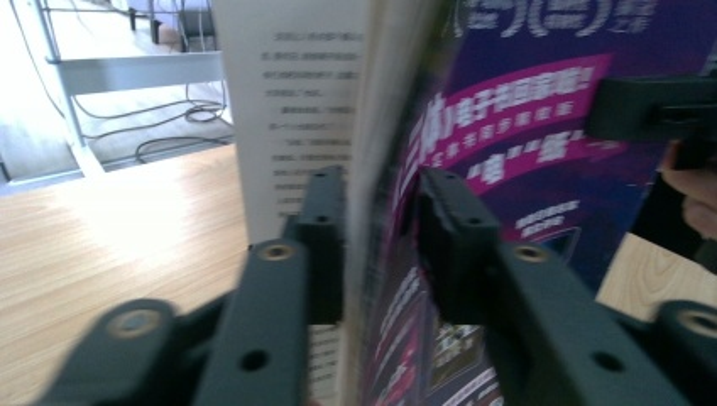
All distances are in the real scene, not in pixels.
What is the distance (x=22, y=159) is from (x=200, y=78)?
2.697ft

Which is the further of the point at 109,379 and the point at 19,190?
the point at 19,190

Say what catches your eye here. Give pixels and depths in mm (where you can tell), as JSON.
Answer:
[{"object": "white inner page", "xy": [288, 109]}, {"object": "magazine", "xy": [523, 109], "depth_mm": 135}]

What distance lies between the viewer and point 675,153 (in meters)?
0.178

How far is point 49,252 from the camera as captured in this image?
0.308 m

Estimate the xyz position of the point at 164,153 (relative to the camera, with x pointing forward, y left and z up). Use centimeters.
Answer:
(174.4, 92.4, 24.0)

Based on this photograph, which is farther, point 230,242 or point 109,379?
point 230,242

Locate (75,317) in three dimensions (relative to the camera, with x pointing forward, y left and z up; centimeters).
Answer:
(26.1, 20.3, -8.2)

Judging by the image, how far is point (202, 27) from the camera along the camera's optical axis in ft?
9.028

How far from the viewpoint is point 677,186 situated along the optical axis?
191 millimetres

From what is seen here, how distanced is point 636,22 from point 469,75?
0.233ft

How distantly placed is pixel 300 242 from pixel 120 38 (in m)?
3.343

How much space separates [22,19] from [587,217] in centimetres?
193.2

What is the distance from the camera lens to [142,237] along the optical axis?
0.338 meters

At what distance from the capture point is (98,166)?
4.899ft

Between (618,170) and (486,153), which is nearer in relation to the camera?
(486,153)

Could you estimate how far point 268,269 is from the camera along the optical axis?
7.0 cm

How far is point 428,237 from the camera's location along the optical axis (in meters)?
0.089
